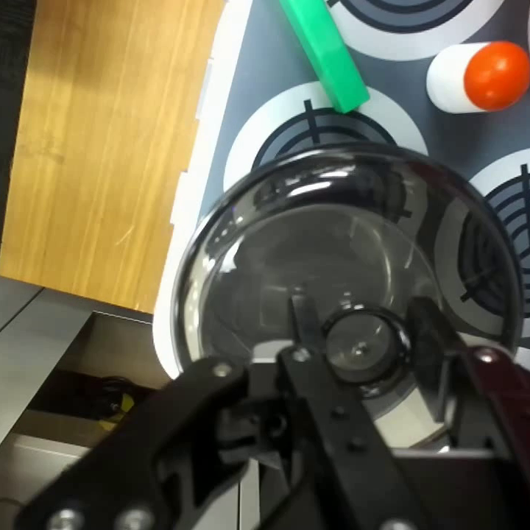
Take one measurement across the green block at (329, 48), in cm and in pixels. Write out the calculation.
Actual span ~ 1.9 cm
Endpoints: (308, 59), (343, 41)
Span in pixels = sqrt((343 - 308)**2 + (59 - 41)**2) = 39 px
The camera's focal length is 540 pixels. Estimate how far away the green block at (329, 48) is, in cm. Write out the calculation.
Depth = focal length * actual span / span in pixels = 540 * 1.9 / 39 = 26.3 cm
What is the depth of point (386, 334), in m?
0.173
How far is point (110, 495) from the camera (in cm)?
8.5
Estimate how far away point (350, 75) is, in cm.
26.3
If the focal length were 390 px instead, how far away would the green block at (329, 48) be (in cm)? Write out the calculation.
Depth = focal length * actual span / span in pixels = 390 * 1.9 / 39 = 19.0 cm
